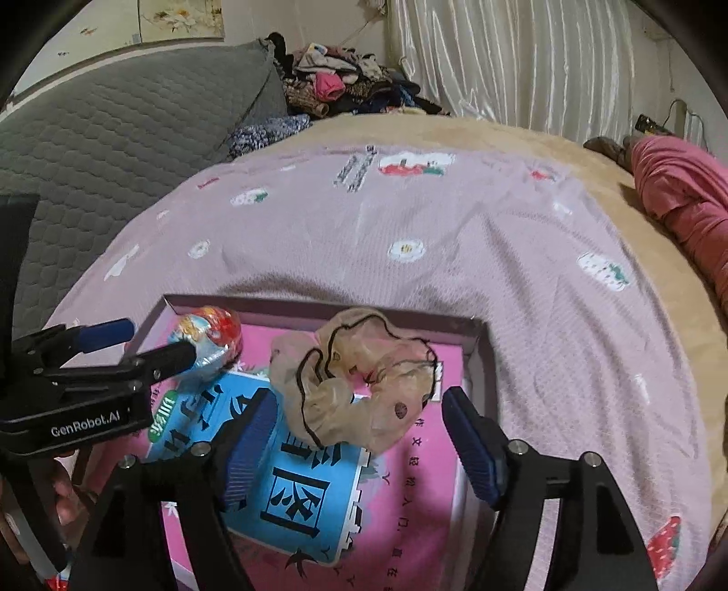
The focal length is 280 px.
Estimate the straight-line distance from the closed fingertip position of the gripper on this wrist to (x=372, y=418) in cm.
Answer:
1.6

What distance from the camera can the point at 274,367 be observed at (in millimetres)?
134

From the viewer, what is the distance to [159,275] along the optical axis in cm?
30.9

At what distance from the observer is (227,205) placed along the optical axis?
413mm

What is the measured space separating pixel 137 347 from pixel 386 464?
0.816ft

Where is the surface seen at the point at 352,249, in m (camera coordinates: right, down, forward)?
(-0.009, -0.069, 0.277)

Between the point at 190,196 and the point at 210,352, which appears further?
the point at 190,196

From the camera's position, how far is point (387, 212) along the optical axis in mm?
324

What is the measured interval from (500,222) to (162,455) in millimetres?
410

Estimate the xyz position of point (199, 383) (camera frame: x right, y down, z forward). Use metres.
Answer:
(-0.136, 0.054, 0.201)

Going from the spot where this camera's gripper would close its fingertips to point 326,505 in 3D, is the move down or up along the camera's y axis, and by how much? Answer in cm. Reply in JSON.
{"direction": "down", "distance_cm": 7.4}

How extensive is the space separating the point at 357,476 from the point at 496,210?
13.09 inches

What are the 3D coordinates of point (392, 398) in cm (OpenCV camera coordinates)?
(1.7, 4.3, 14.5)

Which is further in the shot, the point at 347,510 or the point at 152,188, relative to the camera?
the point at 152,188

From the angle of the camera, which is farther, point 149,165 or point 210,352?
point 149,165

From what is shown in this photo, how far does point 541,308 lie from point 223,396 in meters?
0.271

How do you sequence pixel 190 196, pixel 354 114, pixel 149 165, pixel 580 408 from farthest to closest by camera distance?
pixel 354 114
pixel 149 165
pixel 190 196
pixel 580 408

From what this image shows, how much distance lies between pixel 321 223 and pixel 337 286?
0.398 feet

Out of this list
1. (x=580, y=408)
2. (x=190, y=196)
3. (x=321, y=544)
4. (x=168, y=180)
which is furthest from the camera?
(x=168, y=180)

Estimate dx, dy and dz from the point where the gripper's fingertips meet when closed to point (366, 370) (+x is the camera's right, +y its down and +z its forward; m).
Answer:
(0.002, -0.008, 0.022)

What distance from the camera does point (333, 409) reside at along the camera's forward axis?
13.0 centimetres

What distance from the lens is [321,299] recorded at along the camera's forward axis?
240 mm

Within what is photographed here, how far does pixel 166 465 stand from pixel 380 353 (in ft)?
0.410

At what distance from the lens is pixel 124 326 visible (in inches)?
6.41

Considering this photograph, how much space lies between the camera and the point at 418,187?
37.3 centimetres

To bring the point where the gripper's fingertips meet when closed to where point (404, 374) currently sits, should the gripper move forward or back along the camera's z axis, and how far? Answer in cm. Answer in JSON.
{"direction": "forward", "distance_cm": 2.7}

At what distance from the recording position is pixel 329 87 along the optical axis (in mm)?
1064
